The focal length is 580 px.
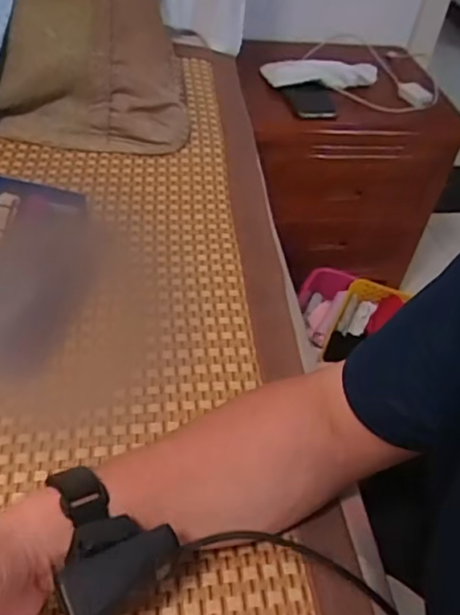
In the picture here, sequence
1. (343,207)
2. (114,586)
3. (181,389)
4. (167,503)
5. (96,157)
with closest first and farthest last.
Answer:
(114,586)
(167,503)
(181,389)
(96,157)
(343,207)

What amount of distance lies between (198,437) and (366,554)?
0.165 meters

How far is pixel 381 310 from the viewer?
1.068m

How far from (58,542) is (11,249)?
1.000 ft

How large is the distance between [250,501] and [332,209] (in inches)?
34.73

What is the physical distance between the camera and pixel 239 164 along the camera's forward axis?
30.37 inches

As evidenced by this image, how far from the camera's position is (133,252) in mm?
614

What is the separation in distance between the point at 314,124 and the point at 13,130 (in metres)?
0.527

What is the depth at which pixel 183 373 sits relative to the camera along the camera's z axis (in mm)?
517

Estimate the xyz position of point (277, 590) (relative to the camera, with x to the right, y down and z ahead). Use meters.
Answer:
(0.033, 0.195, 0.400)

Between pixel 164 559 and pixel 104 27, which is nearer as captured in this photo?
pixel 164 559

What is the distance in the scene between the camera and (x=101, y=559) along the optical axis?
0.319 metres

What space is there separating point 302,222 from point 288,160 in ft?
0.578

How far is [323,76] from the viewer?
1097 mm

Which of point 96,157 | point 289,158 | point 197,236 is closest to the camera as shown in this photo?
point 197,236

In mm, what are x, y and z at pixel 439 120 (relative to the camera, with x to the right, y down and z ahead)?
(386, -343, 1082)

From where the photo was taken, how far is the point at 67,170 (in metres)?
0.712

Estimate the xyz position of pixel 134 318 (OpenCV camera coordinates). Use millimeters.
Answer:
(-91, 11, 553)

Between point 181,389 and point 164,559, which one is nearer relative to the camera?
point 164,559

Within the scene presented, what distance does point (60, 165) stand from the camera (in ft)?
2.358

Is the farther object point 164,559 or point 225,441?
point 225,441

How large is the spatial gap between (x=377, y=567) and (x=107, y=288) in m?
0.340

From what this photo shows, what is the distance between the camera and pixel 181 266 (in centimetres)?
61.1
